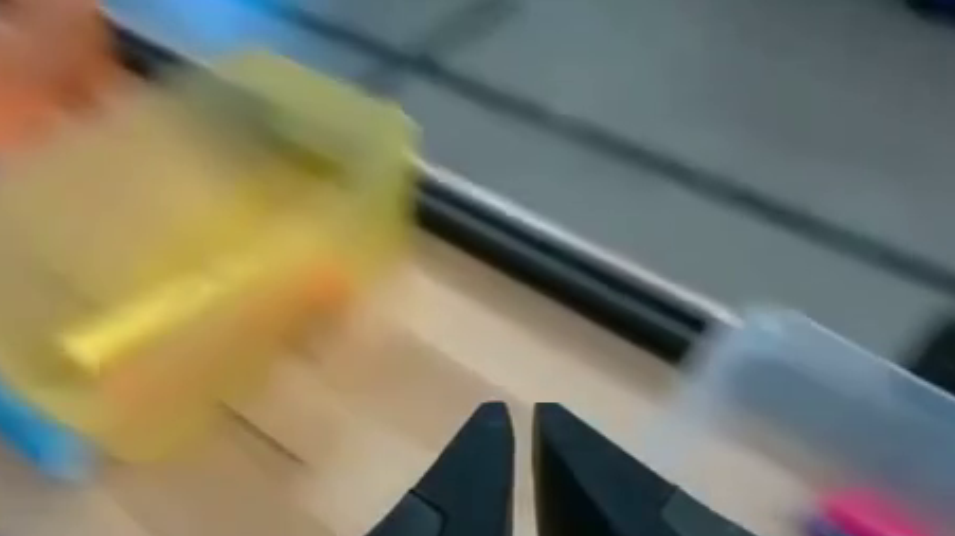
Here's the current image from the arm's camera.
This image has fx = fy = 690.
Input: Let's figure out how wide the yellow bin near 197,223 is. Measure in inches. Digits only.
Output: 7.5
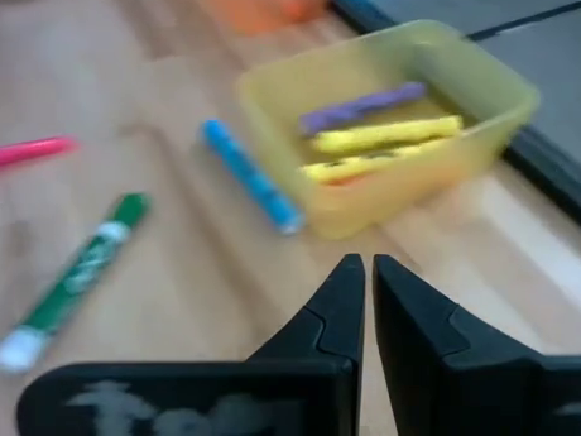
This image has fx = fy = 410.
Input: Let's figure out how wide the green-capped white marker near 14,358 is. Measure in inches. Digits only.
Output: 0.7
